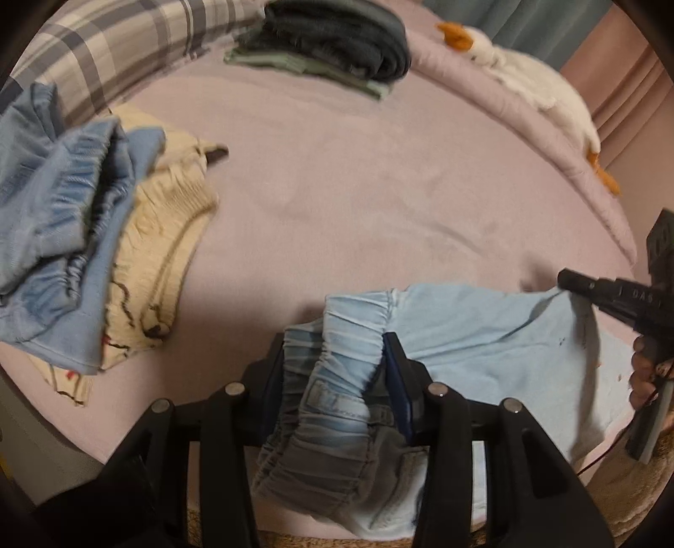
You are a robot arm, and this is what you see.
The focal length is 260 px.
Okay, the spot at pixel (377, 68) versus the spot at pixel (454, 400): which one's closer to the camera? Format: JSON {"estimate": "spot at pixel (454, 400)"}
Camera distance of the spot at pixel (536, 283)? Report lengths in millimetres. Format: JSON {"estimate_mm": 227}
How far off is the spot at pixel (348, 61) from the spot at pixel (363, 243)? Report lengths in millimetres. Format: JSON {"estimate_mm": 246}
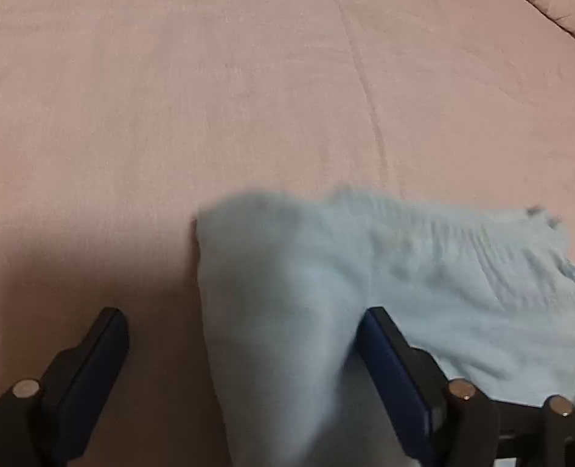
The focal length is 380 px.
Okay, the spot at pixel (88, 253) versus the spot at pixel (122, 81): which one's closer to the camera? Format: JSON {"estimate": "spot at pixel (88, 253)"}
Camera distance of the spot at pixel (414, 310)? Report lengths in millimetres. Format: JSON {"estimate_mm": 147}
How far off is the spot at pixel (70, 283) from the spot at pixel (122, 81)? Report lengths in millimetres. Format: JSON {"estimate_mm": 91}
